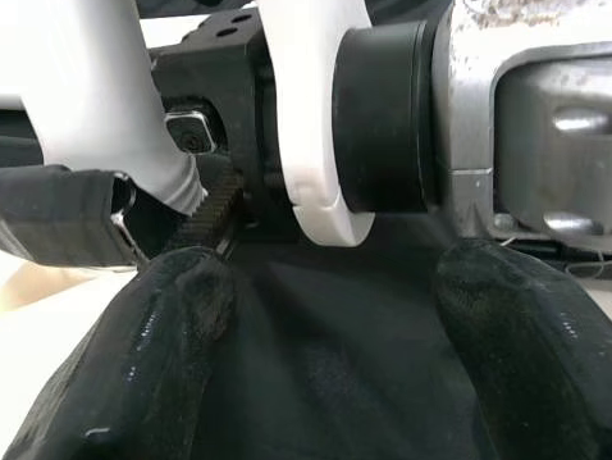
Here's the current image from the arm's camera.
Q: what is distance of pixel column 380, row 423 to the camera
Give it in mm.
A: approximately 158 mm
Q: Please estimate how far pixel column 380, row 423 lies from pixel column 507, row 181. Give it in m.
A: approximately 0.091 m
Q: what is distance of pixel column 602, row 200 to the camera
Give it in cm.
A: approximately 9.0 cm
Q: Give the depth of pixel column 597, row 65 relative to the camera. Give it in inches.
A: approximately 3.3 in
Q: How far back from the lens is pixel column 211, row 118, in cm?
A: approximately 12.2 cm
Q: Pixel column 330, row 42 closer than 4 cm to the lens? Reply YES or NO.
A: NO
